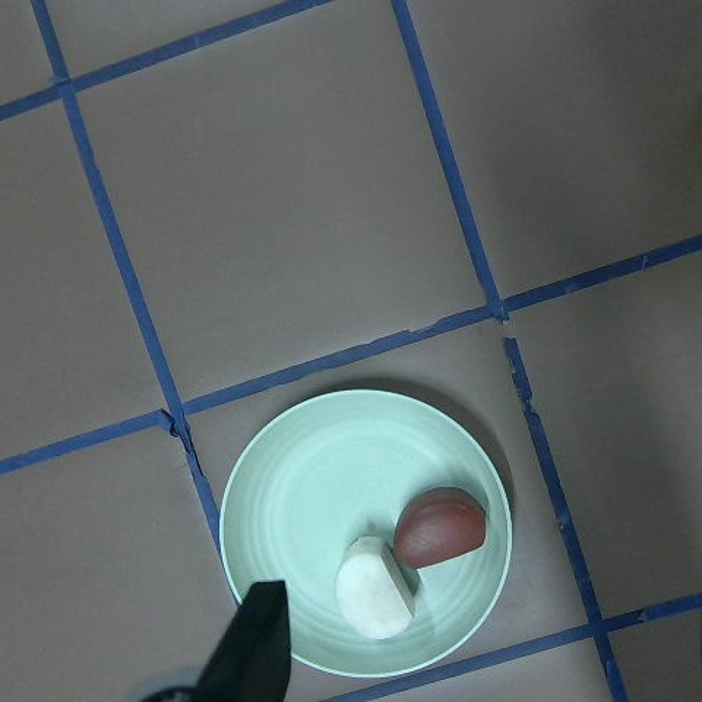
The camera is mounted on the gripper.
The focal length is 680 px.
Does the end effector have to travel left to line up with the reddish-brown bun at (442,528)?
Yes
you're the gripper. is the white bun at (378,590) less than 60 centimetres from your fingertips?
Yes
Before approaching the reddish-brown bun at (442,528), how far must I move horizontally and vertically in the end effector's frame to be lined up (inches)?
left 0.5 / down 3.5
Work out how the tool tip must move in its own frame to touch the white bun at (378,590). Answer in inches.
left 2.2 / down 5.2 / forward 10.9
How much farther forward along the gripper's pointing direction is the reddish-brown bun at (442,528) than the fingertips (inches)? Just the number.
10.9
